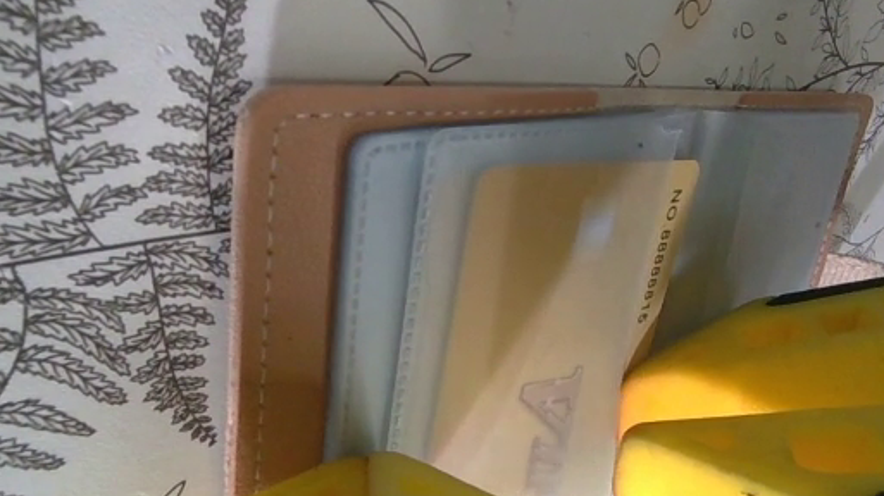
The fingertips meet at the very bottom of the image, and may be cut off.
With the gripper as reference, the tan-orange credit card at [559, 312] sits to the right.
The TCP, moving up or down in the tool frame to center on the small salmon-brown folding card holder at [292, 295], needs to go 30 millimeters up.
Measured left/right from the fingertips, the small salmon-brown folding card holder at [292, 295] sits 10 millimeters to the left.
The vertical component of the tan-orange credit card at [559, 312]'s offset from the gripper axis, in the wrist image, is 14 millimeters up.
